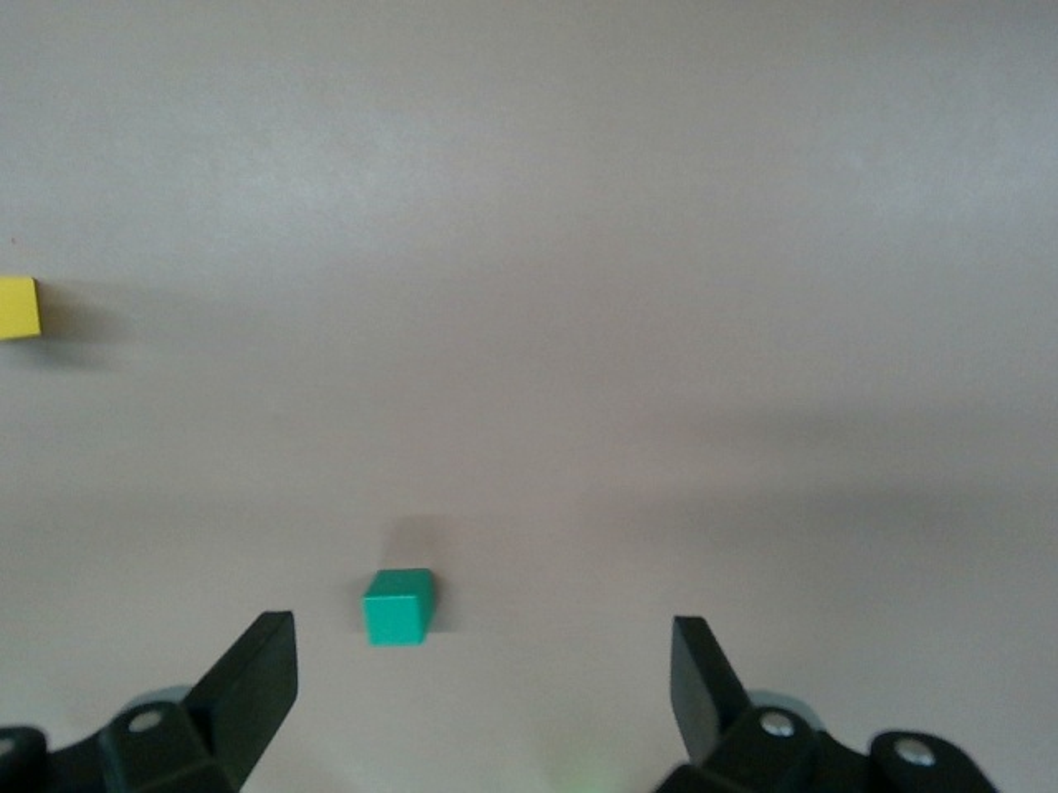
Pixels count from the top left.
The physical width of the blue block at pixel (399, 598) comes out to 6.3 centimeters.
